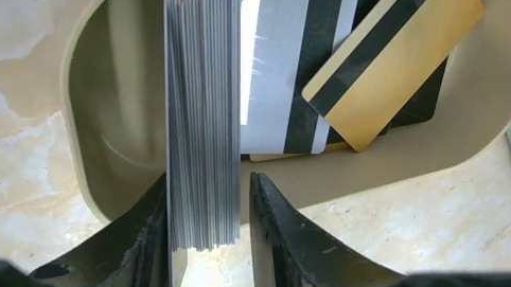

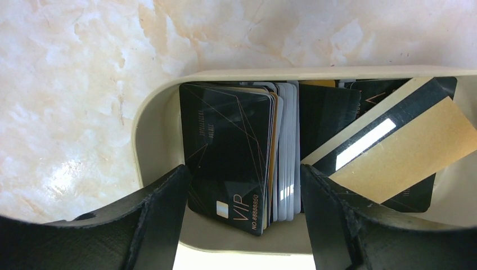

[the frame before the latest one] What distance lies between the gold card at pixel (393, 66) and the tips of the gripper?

about 9.9 cm

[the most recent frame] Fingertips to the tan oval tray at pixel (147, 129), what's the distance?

about 5.9 cm

